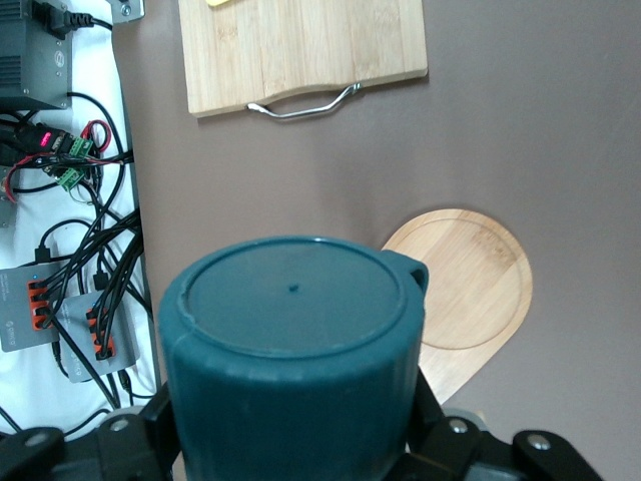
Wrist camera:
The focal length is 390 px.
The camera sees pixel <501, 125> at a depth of 0.346 meters.
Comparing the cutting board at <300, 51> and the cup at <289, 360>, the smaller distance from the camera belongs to the cup.
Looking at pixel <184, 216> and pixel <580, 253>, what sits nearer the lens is pixel <580, 253>.
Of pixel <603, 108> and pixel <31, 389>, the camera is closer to pixel <603, 108>.
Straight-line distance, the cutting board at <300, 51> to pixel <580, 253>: 0.314 meters.
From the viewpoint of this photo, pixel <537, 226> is 0.344 meters away.
